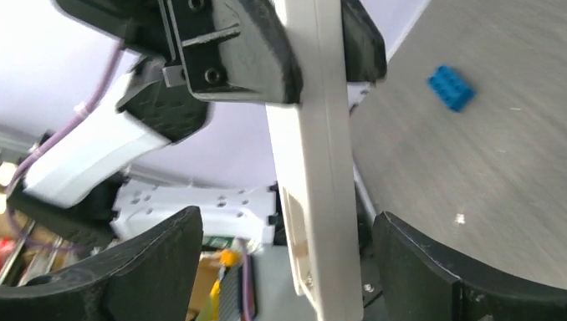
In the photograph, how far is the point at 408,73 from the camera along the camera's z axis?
54.2cm

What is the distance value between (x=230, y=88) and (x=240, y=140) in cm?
63.3

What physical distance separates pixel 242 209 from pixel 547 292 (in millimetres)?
398

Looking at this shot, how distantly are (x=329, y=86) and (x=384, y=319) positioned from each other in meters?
0.40

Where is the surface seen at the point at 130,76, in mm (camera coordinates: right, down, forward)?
(-124, -68, 297)

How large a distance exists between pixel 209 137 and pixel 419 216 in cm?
47.2

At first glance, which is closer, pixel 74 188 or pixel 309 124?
pixel 309 124

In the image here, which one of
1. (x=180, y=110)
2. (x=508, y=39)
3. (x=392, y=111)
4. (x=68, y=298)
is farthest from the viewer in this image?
(x=392, y=111)

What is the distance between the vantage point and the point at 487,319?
0.06 meters

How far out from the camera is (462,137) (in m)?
0.41

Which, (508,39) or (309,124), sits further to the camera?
(508,39)

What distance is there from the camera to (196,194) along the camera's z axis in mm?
456

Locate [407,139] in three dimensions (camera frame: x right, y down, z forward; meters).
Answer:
(0.174, -0.030, 0.500)

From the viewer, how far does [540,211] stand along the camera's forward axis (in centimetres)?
30.9

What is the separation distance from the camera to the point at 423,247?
0.318 ft

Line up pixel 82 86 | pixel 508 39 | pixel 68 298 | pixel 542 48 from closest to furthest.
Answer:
pixel 68 298 → pixel 542 48 → pixel 508 39 → pixel 82 86

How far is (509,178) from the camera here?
0.34m

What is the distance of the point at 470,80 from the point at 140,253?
1.447ft

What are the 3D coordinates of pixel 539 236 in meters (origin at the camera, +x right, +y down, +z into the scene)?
(0.224, 0.066, 0.303)

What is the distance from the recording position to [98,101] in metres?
0.33

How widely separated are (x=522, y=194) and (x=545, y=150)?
0.145ft

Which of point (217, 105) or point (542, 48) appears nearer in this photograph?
point (542, 48)

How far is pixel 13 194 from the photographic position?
1.224 ft
